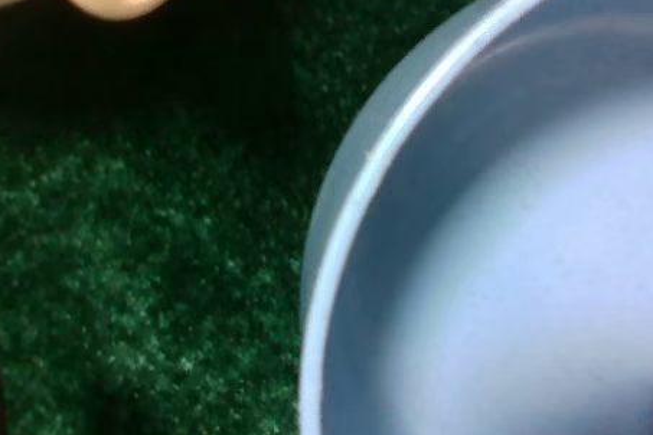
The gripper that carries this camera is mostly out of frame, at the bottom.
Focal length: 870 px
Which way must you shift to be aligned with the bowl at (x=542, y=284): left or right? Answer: right
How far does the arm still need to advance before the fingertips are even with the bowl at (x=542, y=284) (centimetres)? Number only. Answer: 3.8
